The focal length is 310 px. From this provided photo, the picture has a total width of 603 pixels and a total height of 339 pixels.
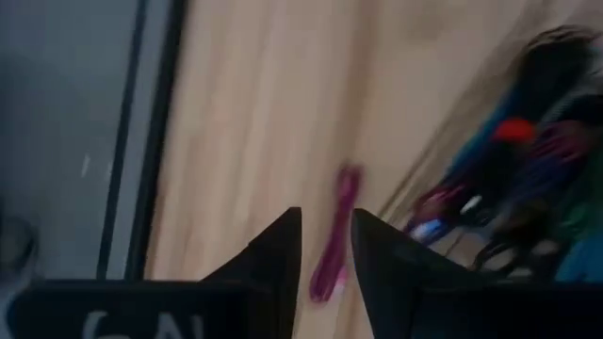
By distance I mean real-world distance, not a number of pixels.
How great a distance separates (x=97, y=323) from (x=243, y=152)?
0.377 m

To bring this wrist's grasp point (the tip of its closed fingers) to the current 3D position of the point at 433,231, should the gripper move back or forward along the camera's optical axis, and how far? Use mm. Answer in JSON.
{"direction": "forward", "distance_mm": 200}

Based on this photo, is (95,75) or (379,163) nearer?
(379,163)

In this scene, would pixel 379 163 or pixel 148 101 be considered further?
pixel 148 101

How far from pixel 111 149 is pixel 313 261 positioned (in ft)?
1.175

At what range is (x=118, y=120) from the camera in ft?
1.539

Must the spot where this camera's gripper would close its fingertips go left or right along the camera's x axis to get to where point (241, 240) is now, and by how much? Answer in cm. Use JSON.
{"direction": "left", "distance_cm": 9.3}

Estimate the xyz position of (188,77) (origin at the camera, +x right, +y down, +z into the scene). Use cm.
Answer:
(-16.4, -13.5, 43.5)

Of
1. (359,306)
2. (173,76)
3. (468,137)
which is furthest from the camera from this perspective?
(173,76)

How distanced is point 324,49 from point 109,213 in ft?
1.330

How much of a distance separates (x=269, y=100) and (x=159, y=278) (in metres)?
0.306

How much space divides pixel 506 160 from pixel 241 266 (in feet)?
0.940

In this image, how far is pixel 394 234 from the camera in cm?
8.4

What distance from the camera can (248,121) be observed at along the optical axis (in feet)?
1.323

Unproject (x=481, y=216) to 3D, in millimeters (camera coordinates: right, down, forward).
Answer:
(168, 41, 285)

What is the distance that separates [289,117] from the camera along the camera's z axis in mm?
384

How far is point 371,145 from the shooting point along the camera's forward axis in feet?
1.157

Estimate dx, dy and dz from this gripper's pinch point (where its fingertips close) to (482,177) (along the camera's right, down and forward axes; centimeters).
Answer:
(15.7, -1.4, 17.3)

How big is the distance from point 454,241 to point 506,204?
0.061m

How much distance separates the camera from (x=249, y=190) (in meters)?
0.402

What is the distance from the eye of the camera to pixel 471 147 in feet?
1.000

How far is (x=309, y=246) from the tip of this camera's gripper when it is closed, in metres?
0.275

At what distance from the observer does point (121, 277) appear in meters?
0.455

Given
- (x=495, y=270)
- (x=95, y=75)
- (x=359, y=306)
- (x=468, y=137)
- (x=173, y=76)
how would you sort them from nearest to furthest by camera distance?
(x=495, y=270)
(x=468, y=137)
(x=359, y=306)
(x=173, y=76)
(x=95, y=75)

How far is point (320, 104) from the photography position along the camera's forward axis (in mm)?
372

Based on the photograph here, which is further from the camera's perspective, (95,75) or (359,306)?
(95,75)

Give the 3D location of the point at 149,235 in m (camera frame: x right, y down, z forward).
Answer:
(-0.231, 0.095, 0.454)
